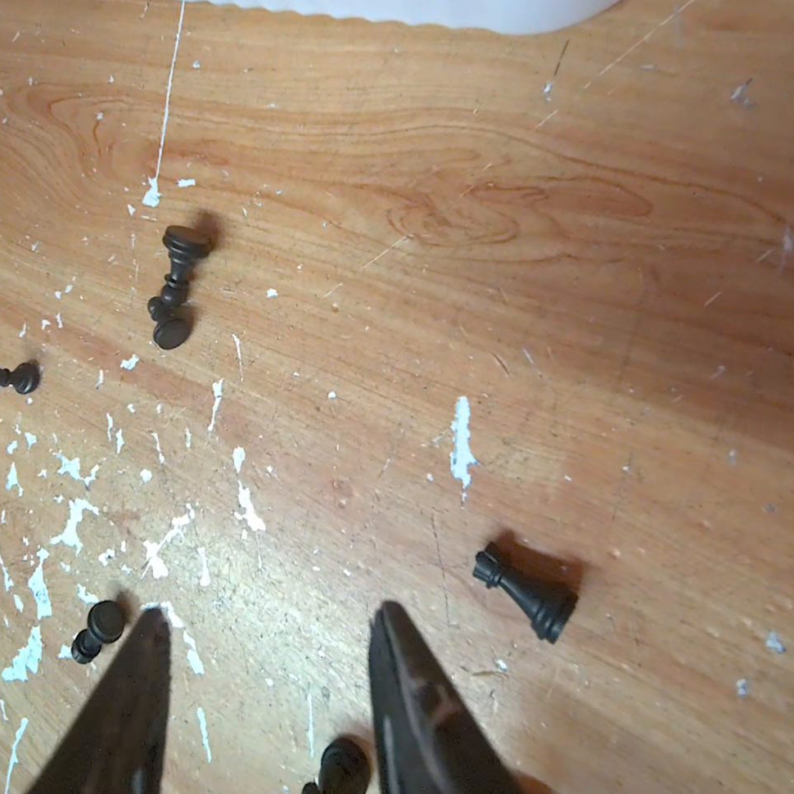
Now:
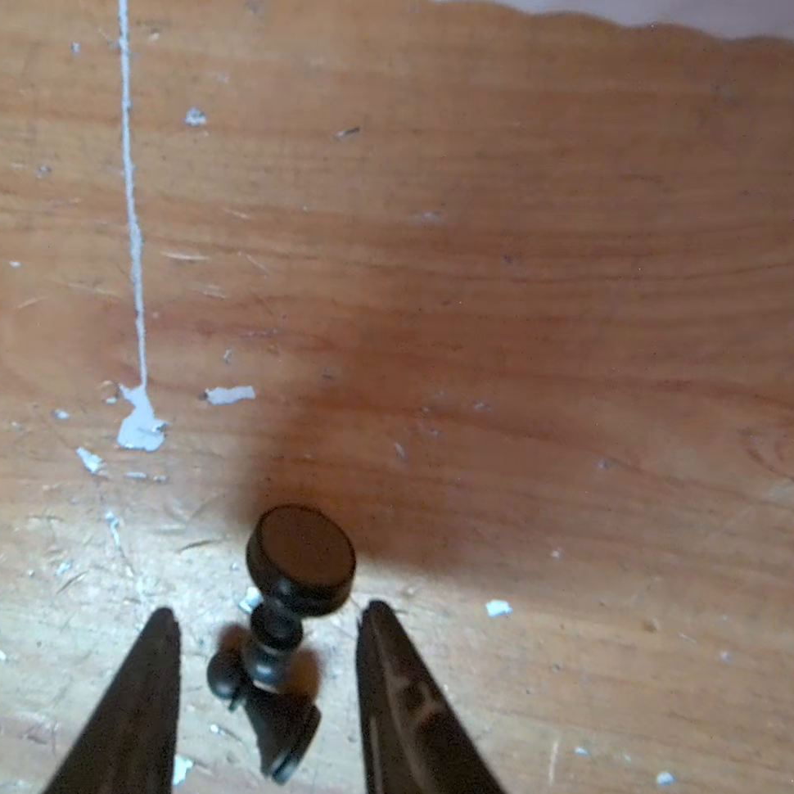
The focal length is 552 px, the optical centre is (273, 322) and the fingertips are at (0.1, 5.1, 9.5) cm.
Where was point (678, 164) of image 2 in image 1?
[373, 82]
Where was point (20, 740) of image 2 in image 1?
[78, 339]
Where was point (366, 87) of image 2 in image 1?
[258, 51]
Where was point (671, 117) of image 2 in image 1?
[372, 61]
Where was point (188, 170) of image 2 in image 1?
[190, 86]
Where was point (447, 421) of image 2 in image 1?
[265, 198]
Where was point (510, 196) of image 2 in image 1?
[304, 96]
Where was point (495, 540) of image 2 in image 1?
[275, 258]
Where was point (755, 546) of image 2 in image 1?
[386, 270]
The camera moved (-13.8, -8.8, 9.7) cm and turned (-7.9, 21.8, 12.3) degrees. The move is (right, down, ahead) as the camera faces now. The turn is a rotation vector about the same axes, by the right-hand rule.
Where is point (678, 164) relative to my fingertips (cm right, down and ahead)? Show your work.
Same point in image 1: (373, 82)
Lens distortion: small
Corrected for the turn = (373, 82) rotated by (7.9, -21.8, -12.3) degrees = (93, -16)
Shift in x = 93 - 678 = -585 px
Pixels from centre = 93 - 273 = -180 px
Depth = (focal length * move right - pixels from centre * move ahead) / shift = (552 * (-13.8) - (-180) * 9.7) / (-585) = (-7617.6 - (-1746)) / (-585) = -5871.6 / (-585) = 10.0 cm
Right of the camera ≈ 7.4 cm
Down from the camera ≈ -2.7 cm
From the fingertips = (right, down, depth) - fingertips = (7.4, -2.7, 10.0) - (0.1, 5.1, 9.5) = (7.3, -7.8, 0.5) cm
Would closing now pinch that exact spot? no
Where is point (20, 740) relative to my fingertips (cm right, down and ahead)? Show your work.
Same point in image 1: (78, 339)
Lens distortion: small
Corrected for the turn = (78, 339) rotated by (7.9, -21.8, -12.3) degrees = (-207, 335)
Shift in y = 335 - 740 = -405 px
Pixels from centre = 335 - 322 = 13 px
Depth = (focal length * move down - pixels from centre * move ahead) / shift = (552 * (-8.8) - 13 * 9.7) / (-405) = (-4857.6 - 126.1) / (-405) = -4983.7 / (-405) = 12.3 cm
Right of the camera ≈ -5.7 cm
Down from the camera ≈ 8.7 cm
From the fingertips = (right, down, depth) - fingertips = (-5.7, 8.7, 12.3) - (0.1, 5.1, 9.5) = (-5.8, 3.6, 2.8) cm
Would closing now pinch that exact spot? no
